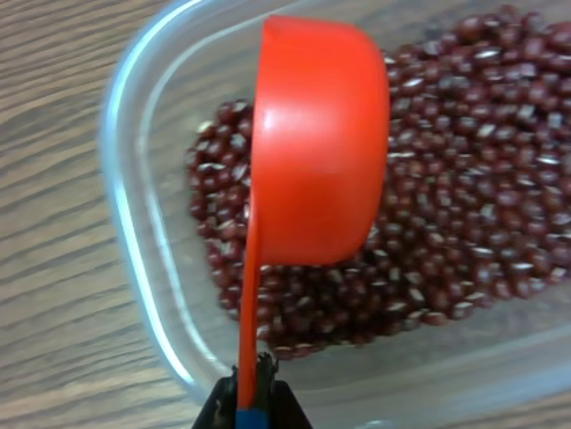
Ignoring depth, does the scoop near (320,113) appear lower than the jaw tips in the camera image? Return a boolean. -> False.
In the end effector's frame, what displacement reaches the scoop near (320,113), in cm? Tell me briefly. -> 1.2 cm right, 5.8 cm up and 2.2 cm forward, gripper frame.
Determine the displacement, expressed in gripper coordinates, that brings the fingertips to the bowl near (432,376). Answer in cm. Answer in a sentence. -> The fingertips will meet the bowl near (432,376) after a gripper-frame move of 6.4 cm right, 4.6 cm down and 6.0 cm forward.
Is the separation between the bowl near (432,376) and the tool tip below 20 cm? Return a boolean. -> true
